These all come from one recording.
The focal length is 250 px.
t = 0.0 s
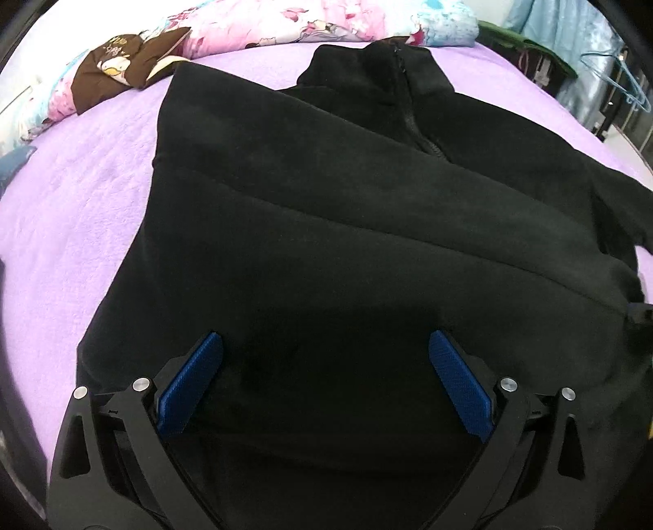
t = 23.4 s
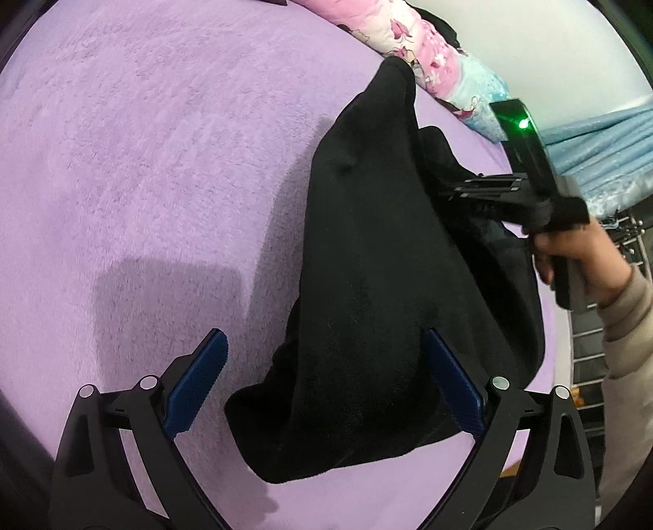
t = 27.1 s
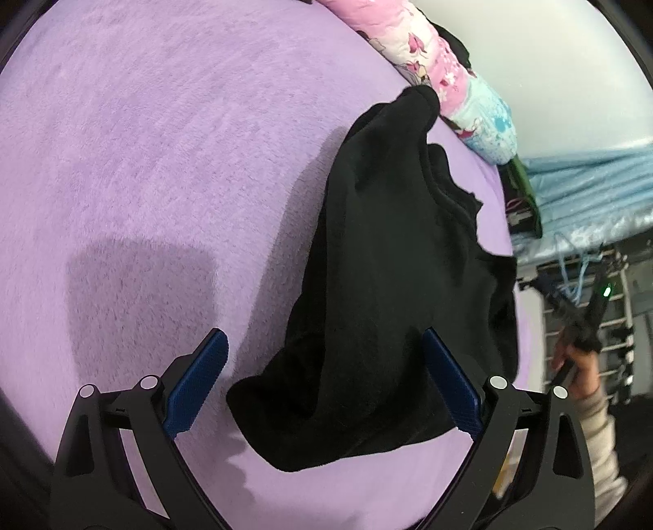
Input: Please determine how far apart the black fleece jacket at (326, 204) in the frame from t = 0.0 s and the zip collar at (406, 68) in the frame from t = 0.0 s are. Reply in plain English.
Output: Close to 20.6 centimetres.
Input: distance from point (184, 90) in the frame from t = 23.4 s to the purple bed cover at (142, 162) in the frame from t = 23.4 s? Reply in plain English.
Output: approx 9.3 centimetres
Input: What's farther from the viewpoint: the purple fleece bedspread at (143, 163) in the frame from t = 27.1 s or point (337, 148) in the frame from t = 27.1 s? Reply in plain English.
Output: Point (337, 148) in the frame from t = 27.1 s is further away.
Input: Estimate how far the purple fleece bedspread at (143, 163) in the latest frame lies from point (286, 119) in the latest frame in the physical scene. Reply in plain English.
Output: Around 13.7 centimetres, point to point.
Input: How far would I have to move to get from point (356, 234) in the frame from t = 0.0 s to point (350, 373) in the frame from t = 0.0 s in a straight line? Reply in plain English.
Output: Around 7.0 centimetres, point to point.
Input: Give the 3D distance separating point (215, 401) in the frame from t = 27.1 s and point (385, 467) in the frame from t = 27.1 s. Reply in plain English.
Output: It comes to 19.2 centimetres.
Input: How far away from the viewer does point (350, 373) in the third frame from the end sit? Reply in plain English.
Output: Depth: 11.2 centimetres.
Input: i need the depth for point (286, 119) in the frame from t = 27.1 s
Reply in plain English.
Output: Approximately 20.4 centimetres.
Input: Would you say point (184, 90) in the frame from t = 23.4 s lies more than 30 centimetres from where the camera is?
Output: nope
